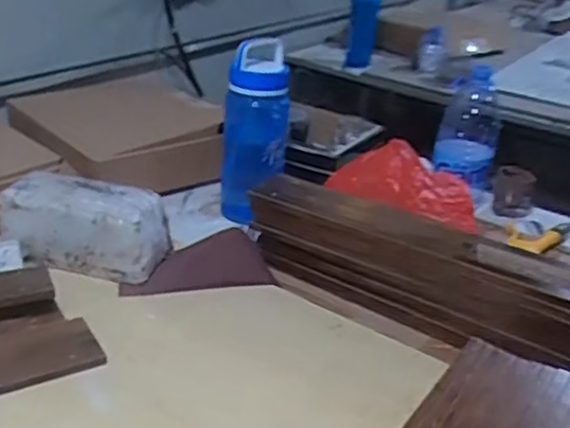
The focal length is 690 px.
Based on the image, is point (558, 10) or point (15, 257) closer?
point (15, 257)

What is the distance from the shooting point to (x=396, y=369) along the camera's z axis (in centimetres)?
79.9

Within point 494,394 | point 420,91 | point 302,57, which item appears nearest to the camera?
point 494,394

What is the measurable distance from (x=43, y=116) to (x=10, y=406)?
0.689 meters

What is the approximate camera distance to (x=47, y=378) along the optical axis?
746mm

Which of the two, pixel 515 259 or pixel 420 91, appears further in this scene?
pixel 420 91

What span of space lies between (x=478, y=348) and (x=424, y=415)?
0.126m

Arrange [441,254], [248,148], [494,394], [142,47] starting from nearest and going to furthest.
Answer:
[494,394] < [441,254] < [248,148] < [142,47]

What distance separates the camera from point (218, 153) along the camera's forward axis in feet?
3.920

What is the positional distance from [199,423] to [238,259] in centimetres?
32.9

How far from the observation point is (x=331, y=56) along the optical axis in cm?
206.6

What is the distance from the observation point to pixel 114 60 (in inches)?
66.95

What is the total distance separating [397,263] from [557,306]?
18.7 centimetres

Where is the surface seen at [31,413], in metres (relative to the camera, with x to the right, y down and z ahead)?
(-0.259, 0.204, 0.691)

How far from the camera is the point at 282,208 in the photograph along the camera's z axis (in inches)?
37.14

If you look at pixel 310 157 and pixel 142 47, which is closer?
pixel 310 157

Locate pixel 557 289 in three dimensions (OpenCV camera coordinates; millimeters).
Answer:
(302, 84, 788)

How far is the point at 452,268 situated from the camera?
0.824m

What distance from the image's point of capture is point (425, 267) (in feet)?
2.771

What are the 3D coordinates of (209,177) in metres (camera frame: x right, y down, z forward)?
(-0.135, -0.065, 1.232)

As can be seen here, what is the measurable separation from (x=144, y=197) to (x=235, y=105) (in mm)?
246

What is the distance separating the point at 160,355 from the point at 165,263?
0.729 ft

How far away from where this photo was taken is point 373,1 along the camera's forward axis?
7.666 feet
